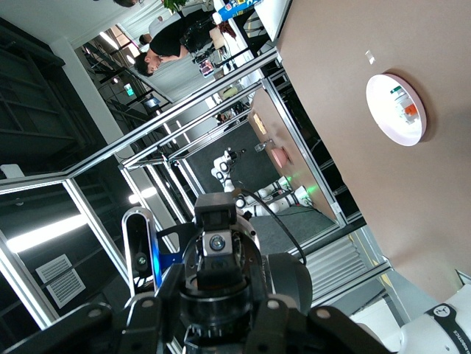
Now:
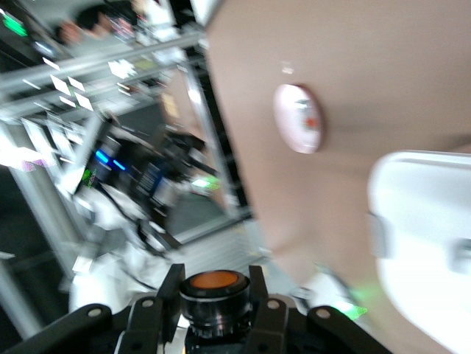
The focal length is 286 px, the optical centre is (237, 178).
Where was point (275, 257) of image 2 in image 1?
[396, 265]
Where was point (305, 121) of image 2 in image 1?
[402, 110]
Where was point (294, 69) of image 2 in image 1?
[379, 57]
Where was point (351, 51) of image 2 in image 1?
[448, 15]
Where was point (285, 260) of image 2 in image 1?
[410, 269]
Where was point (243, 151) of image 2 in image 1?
[339, 155]
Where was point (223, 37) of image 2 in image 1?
[295, 46]
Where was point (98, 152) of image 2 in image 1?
moved
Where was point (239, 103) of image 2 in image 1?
[324, 107]
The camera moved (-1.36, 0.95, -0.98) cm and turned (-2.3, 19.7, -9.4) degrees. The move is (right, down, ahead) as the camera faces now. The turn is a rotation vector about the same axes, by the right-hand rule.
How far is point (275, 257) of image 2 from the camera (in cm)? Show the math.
In image 1: (396, 265)
Lens distortion: small
Corrected for the turn = (396, 265) rotated by (2.3, -19.7, 9.4) degrees = (271, 258)
Disparity in x = 271 - 275 = -4 px, too small to triangulate
Depth: about 145.2 cm
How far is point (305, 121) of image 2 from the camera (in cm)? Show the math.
In image 1: (402, 110)
Lens distortion: small
Corrected for the turn = (402, 110) rotated by (2.3, -19.7, 9.4) degrees = (298, 124)
Disparity in x = 298 - 305 = -7 px, too small to triangulate
Depth: about 71.2 cm
